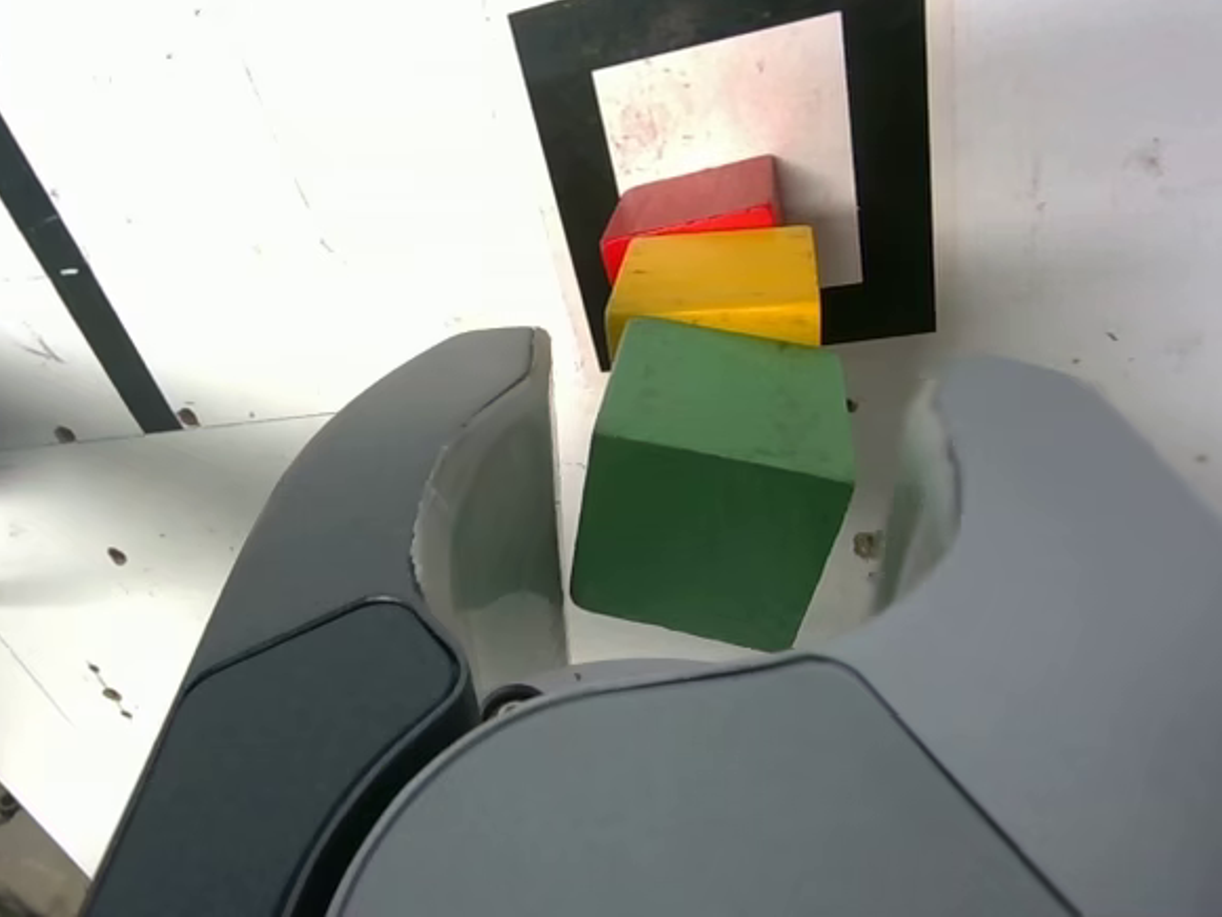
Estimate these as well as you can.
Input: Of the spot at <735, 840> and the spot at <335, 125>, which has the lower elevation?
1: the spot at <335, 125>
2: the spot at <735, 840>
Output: 1
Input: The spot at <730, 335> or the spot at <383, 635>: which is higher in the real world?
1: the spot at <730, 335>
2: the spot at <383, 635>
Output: 2
